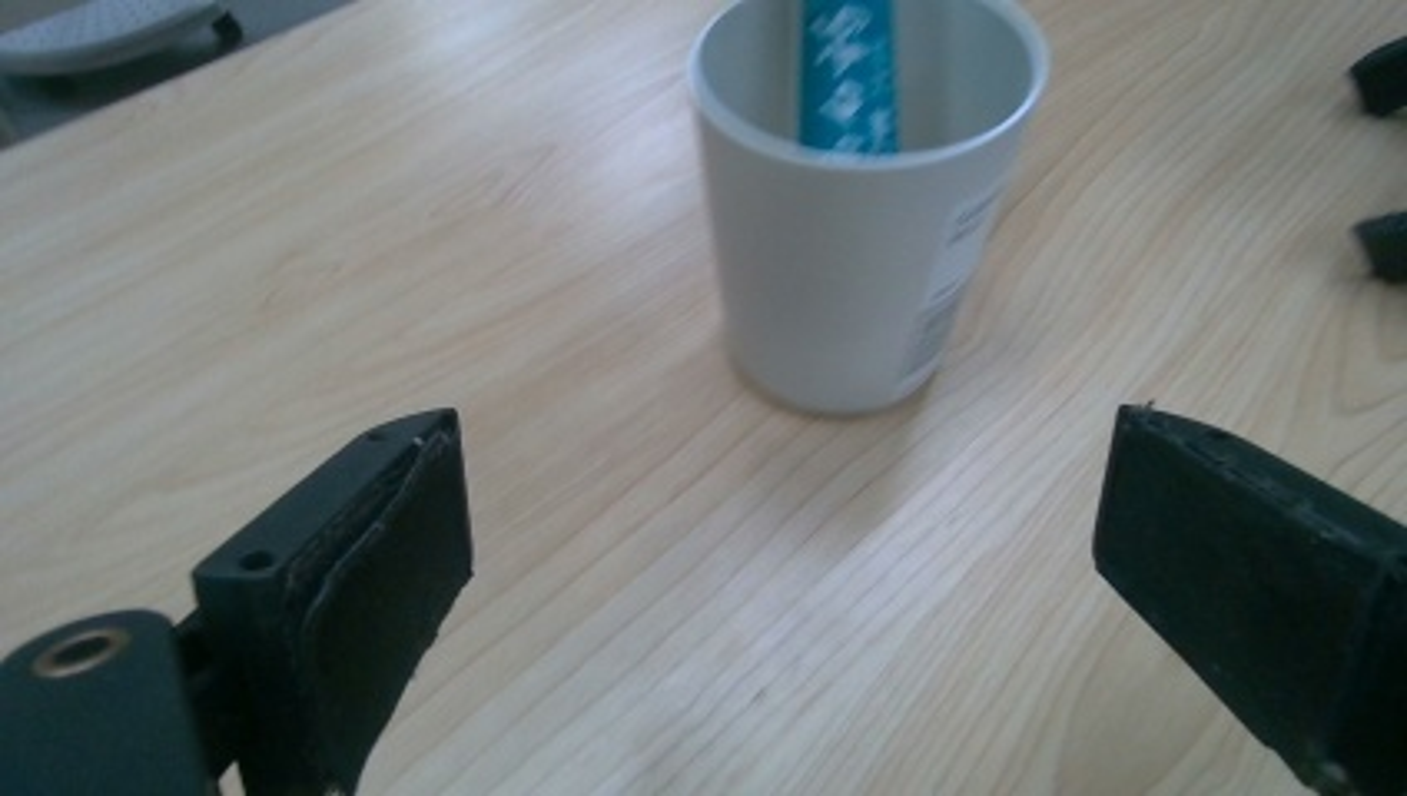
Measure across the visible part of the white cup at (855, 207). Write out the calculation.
Real size ≈ 6.5 cm
Edges: (711, 207), (997, 207)
Size in the image = 997 − 711 = 286 px
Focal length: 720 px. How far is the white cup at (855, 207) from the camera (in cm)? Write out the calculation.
Depth = focal length × real size / size in the image = 720 × 6.5 / 286 = 16.4 cm
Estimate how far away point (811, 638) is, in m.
0.18
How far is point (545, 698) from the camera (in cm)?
17.9
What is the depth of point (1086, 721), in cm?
16.7
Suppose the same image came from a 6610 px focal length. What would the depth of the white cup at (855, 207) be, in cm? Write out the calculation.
Depth = focal length × real size / size in the image = 6610 × 6.5 / 286 = 150.2 cm
